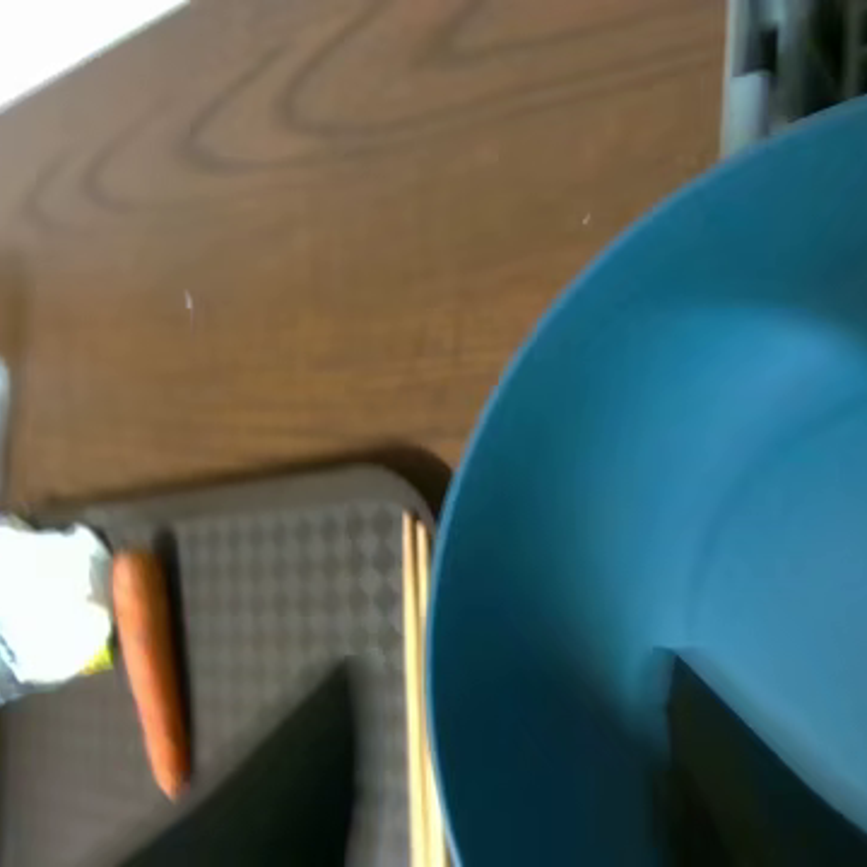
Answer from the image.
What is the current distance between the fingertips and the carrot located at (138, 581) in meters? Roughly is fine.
~0.39 meters
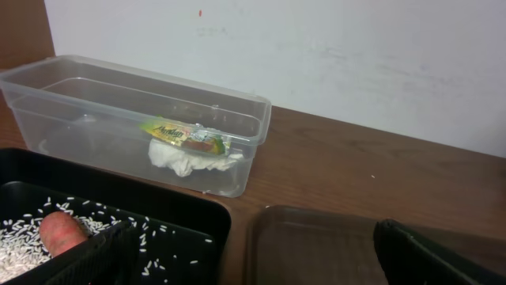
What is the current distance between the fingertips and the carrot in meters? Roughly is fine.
~0.21 meters
